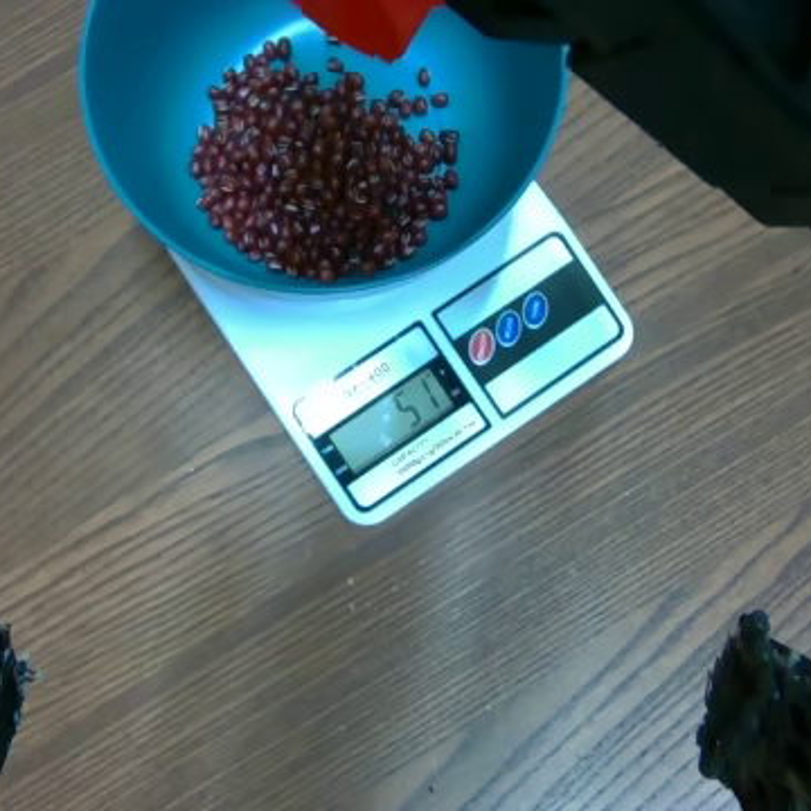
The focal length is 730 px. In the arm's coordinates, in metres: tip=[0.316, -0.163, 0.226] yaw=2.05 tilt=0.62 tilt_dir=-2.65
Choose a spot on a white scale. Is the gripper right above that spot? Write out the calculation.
White scale: pixel (397, 415)
Where the gripper would land: (380, 571)
Gap right in the image ≈ 0.006 m
Gap up in the image ≈ 0.067 m
Image right, in the arm's axes = (cos(yaw), sin(yaw)) = (cos(2.05), sin(2.05)) = (-0.461, 0.887)
Image up, in the arm's axes = (-sin(yaw), cos(yaw)) = (-0.887, -0.461)
Move = gap right * image right + gap up * image up = 0.006 * (-0.461, 0.887) + 0.067 * (-0.887, -0.461) = (-0.062, -0.026) m
Target = tip + move = (0.316, -0.163) + (-0.062, -0.026) = (0.254, -0.189) m
Distance to move = sqrt((-0.062)^2 + (-0.026)^2) = 0.067 m
Lined up (within 0.02 m)? 0.067 >= 0.02, so no
